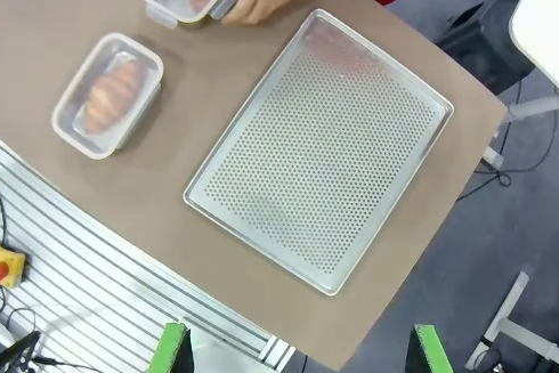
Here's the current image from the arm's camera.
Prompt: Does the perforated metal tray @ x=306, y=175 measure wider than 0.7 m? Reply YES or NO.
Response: NO

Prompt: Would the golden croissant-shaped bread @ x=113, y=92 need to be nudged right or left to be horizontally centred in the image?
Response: Right

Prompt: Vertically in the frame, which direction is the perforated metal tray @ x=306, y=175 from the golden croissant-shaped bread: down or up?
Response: Down

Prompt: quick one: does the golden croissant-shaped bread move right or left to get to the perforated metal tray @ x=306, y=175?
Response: Right

